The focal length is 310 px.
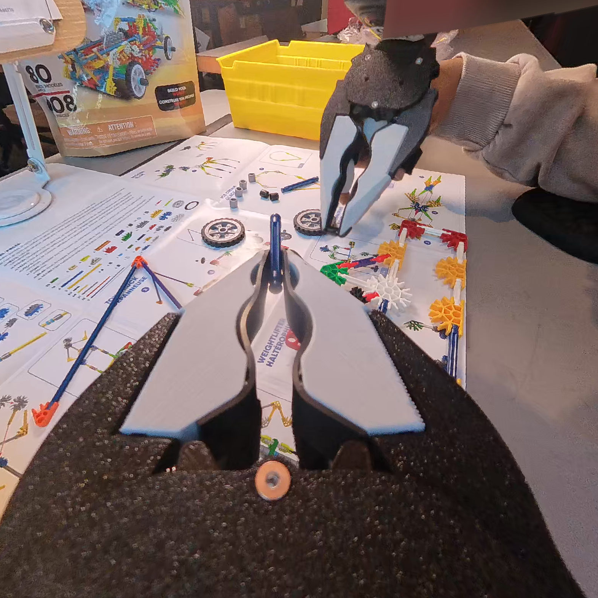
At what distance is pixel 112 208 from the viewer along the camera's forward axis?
34.6 centimetres

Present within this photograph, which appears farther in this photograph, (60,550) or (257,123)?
(257,123)

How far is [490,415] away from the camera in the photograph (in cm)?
20.1

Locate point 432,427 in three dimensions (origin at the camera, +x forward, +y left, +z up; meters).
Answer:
(0.068, -0.028, -0.027)

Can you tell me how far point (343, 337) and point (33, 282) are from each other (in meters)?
0.307

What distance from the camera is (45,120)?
2.051m

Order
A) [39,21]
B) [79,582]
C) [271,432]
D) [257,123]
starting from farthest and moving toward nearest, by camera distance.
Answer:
[257,123] > [39,21] > [271,432] > [79,582]

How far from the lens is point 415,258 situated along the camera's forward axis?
0.302m

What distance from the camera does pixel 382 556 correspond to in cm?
4.6

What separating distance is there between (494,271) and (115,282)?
346mm

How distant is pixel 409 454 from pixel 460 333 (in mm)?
200

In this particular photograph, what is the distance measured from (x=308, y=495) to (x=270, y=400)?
0.154 meters

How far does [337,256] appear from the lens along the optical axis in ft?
0.987

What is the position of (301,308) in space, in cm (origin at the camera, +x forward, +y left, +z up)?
(10.1, -0.1, -0.3)

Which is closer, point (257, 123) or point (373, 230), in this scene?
point (373, 230)

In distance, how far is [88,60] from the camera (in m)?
0.382

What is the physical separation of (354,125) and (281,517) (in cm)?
29.5

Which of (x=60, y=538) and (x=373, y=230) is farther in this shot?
(x=373, y=230)

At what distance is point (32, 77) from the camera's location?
375mm

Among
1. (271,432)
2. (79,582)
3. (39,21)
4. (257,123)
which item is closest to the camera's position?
(79,582)

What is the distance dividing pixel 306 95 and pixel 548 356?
0.444 meters

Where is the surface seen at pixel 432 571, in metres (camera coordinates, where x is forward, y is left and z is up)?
(0.045, -0.018, -0.038)

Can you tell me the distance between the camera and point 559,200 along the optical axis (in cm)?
36.7
